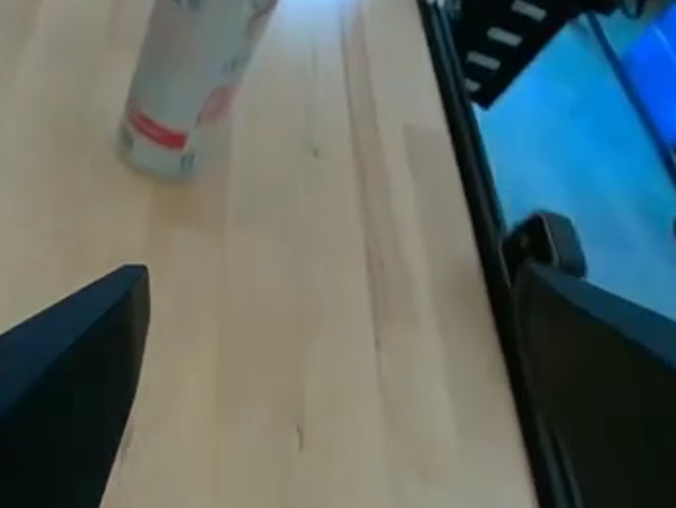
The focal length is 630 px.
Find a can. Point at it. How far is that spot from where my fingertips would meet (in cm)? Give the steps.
Where the fingertips would meet: pixel (326, 291), depth ≈ 11.0 cm
Can: pixel (206, 40), depth ≈ 30.3 cm
Ahead = object depth - fingertip depth = 30.3 - 11.0 = 19.3 cm
Right of the fingertips ≈ -3.9 cm
Down from the fingertips ≈ -8.6 cm
Distance = √(ahead² + right² + down²) = √(19.3² + (-3.9)² + (-8.6)²) = 21.5 cm
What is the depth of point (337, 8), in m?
0.57
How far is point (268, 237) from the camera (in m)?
0.39
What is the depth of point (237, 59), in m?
0.32
